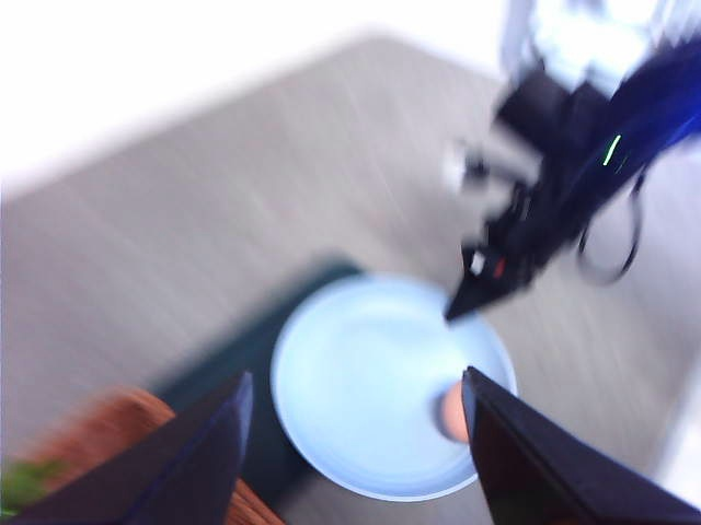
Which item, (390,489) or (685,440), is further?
(685,440)

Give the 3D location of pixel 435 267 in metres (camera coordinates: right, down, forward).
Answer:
(0.084, 0.007, 0.589)

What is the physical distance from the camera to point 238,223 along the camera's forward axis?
2.041ft

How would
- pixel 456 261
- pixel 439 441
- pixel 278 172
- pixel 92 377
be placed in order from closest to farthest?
pixel 439 441, pixel 92 377, pixel 456 261, pixel 278 172

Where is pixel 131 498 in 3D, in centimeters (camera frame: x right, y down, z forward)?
(-3.3, 3.4, 7.2)

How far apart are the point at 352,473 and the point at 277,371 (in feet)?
0.362

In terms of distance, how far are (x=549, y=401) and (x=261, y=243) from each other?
14.25 inches

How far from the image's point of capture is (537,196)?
0.387m

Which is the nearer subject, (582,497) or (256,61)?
(582,497)

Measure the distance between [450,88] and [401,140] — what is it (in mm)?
185

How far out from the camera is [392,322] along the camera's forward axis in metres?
0.515

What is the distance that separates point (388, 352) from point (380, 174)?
0.303m

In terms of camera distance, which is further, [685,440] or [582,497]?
[685,440]

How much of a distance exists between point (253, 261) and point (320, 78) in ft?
1.421

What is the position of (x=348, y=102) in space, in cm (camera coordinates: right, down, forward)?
(-2.6, -26.5, 82.5)

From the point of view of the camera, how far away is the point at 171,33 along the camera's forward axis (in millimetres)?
768

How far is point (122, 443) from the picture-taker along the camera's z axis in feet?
1.365

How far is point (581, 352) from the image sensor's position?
521 mm

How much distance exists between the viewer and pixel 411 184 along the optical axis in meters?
0.692

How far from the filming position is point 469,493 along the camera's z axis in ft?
1.379

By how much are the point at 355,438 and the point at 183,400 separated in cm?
16.1

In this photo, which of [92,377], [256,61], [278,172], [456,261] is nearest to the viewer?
[92,377]

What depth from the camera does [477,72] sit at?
911 millimetres
